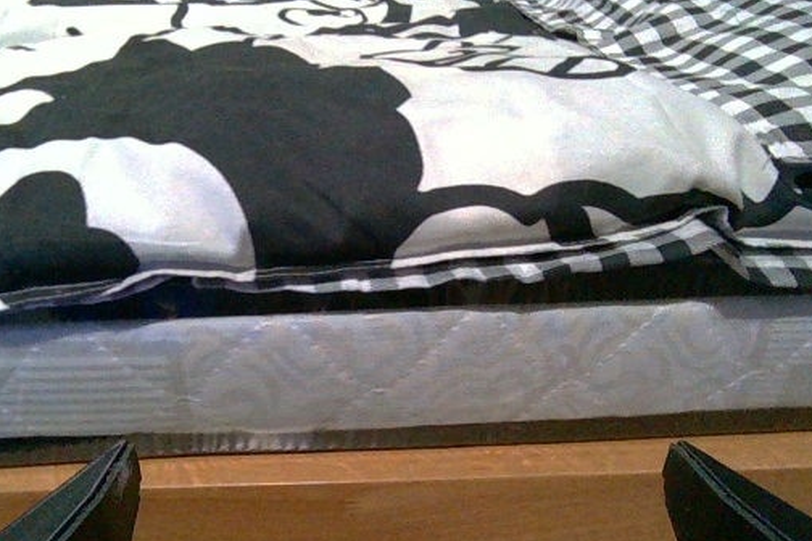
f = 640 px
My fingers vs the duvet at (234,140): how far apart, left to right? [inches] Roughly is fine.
left: 2
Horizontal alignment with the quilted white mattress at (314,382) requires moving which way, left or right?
left
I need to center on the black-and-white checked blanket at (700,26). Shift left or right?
right
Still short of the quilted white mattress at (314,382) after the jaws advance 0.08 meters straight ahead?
yes
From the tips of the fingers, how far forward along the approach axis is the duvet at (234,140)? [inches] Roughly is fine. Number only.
6
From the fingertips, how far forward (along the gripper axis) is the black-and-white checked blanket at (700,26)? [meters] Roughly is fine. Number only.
0.36
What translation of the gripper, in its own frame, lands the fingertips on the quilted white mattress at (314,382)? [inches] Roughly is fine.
left: 1, down: 3, forward: 5
